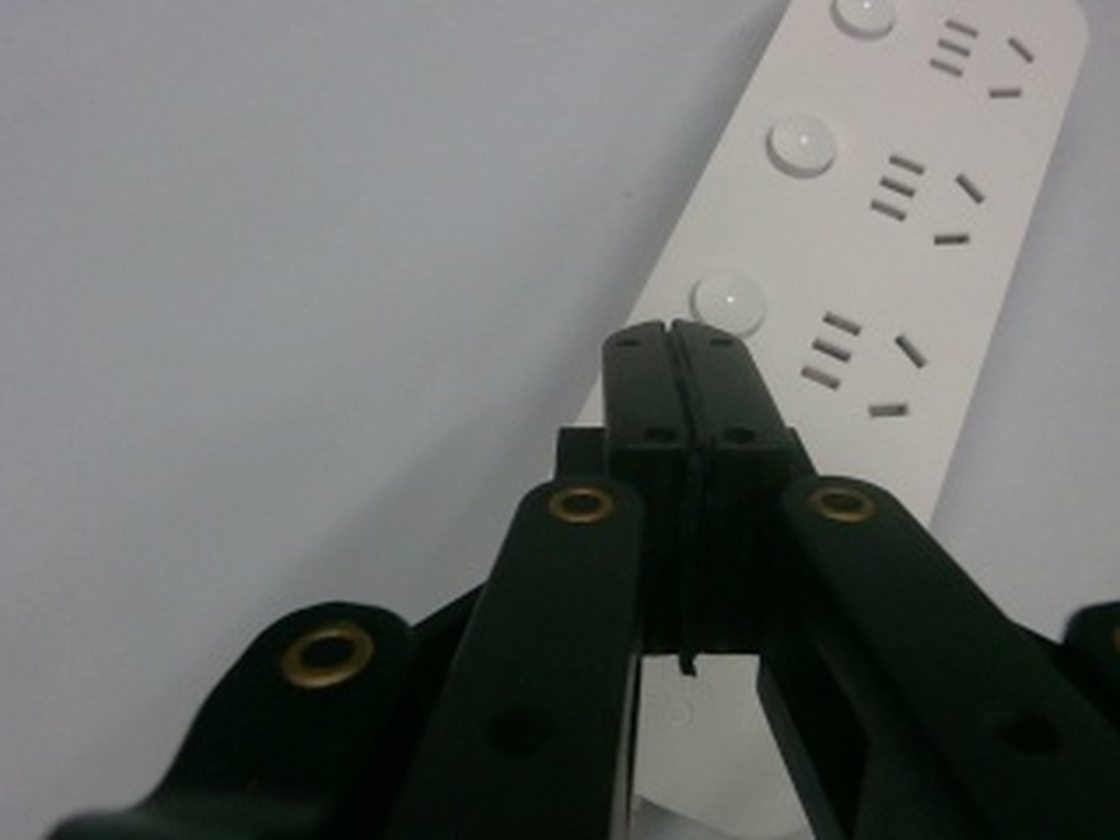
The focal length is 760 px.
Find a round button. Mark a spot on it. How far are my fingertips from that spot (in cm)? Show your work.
Where the fingertips would meet: at (680, 433), depth: about 11.2 cm
Round button: at (729, 302), depth: about 15.4 cm
Ahead = object depth - fingertip depth = 15.4 - 11.2 = 4.2 cm
Right of the fingertips: about 1.4 cm
Down from the fingertips: about -2.6 cm
Total distance = sqrt(ahead^2 + right^2 + down^2) = sqrt(4.2^2 + 1.4^2 + (-2.6)^2) = 5.1 cm
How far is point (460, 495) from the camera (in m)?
0.17
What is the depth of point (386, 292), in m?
0.18
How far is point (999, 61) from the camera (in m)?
0.17
